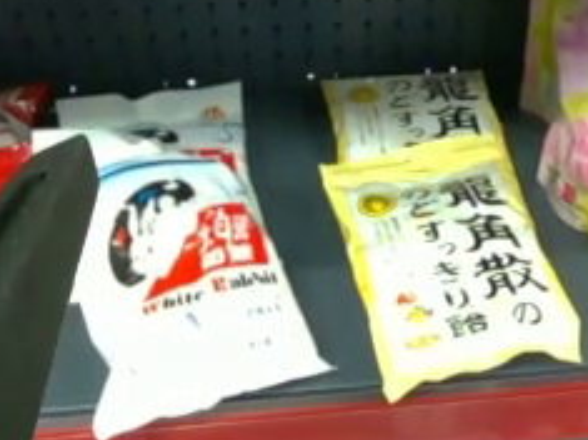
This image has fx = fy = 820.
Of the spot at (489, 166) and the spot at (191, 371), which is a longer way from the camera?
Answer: spot at (489, 166)
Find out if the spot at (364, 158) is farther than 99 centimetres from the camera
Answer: No.
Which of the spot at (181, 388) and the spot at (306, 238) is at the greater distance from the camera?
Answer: spot at (306, 238)
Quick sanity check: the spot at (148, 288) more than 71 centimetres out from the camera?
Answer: No.
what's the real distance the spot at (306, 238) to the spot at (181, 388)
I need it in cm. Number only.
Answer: 13.9
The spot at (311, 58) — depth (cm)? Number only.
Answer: 63.2
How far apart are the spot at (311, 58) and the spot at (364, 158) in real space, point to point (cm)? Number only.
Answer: 10.3
